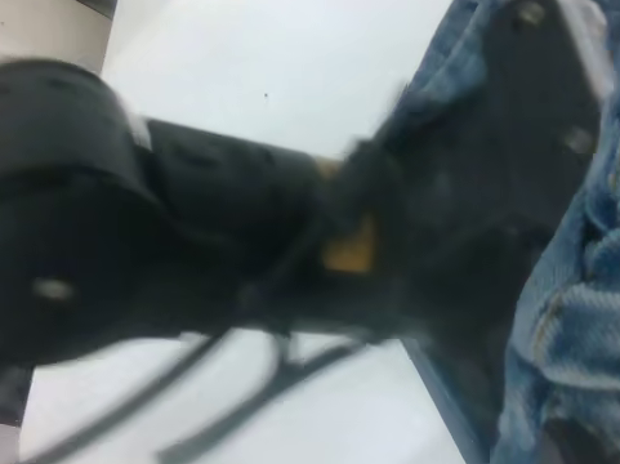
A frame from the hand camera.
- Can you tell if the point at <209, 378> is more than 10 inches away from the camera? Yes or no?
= yes
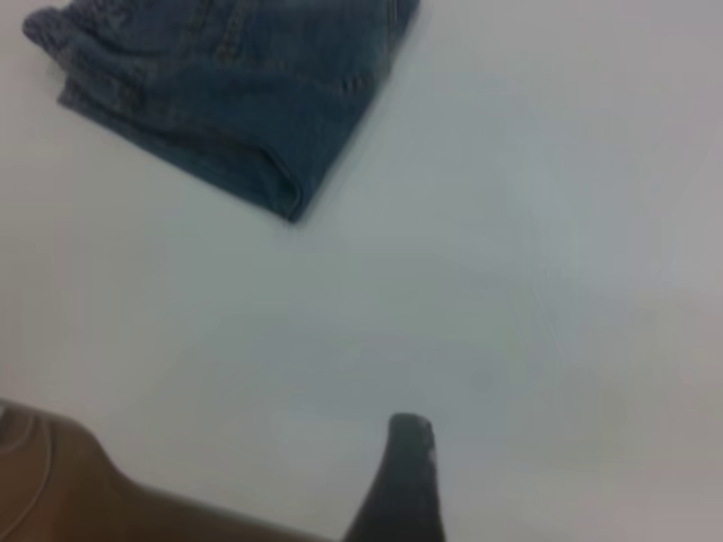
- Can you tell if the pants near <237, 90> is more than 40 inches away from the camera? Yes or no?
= no
